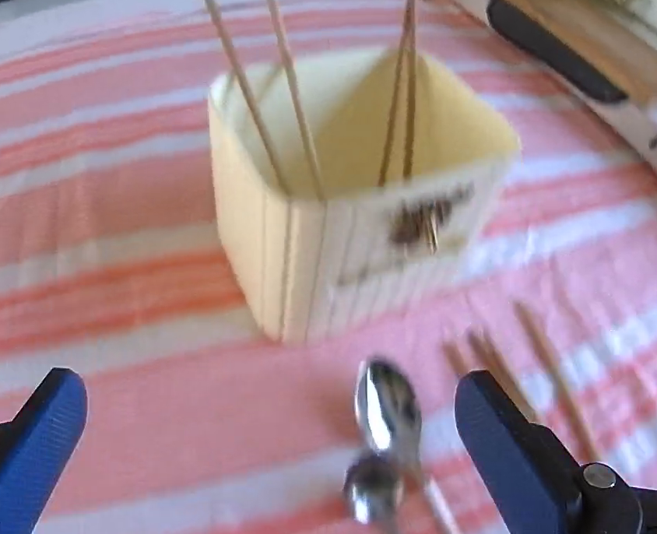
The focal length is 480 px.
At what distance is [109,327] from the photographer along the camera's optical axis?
0.956 ft

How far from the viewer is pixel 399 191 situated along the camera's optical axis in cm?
22.4

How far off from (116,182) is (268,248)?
204 mm

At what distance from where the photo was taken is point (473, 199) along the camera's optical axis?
0.265 metres

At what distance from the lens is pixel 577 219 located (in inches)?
16.22

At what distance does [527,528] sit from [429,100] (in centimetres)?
28.9

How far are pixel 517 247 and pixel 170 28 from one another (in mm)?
501

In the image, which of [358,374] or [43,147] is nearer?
[358,374]

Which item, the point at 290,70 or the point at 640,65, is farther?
the point at 640,65

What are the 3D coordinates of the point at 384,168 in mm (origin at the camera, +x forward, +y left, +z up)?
(338, -41, 70)

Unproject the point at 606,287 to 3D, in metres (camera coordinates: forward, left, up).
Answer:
(0.367, -0.241, -0.020)

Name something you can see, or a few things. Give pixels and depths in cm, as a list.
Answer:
- pink-and-white striped cloth [54, 225]: 33.4 cm

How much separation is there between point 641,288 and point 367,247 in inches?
11.61

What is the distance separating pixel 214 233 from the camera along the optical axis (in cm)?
35.1

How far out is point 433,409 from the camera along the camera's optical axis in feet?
0.951

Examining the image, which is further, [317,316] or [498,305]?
[498,305]

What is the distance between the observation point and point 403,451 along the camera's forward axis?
26.5cm

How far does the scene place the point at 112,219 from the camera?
1.135 ft
